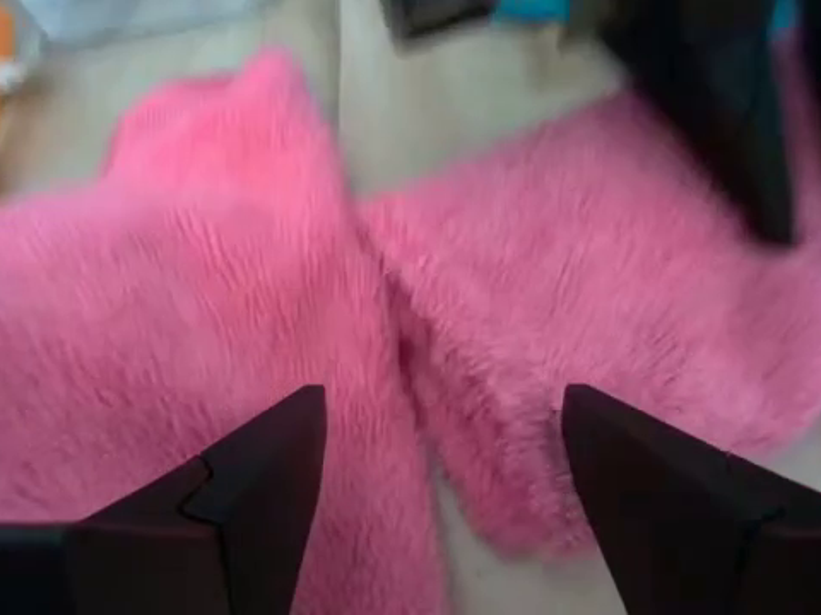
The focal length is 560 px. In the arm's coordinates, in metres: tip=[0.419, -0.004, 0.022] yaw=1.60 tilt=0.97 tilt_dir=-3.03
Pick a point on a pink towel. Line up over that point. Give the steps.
Pink towel: pixel (440, 397)
Where the gripper would land: (458, 423)
Error right in the picture ≈ -0.003 m
Error up in the picture ≈ 0.007 m
Picture right, in the arm's axes = (cos(yaw), sin(yaw)) = (cos(1.60), sin(1.60)) = (-0.029, 1.000)
Picture up, in the arm's axes = (-sin(yaw), cos(yaw)) = (-1.000, -0.029)
Move = error right × picture right + error up × picture up = -0.003 × (-0.029, 1.000) + 0.007 × (-1.000, -0.029) = (-0.007, -0.003) m
Target = tip + move = (0.419, -0.004) + (-0.007, -0.003) = (0.412, -0.007) m
Distance to move = √((-0.007)² + (-0.003)²) = 0.008 m
Lined up before moving (within 0.02 m)? 0.008 < 0.02, so yes
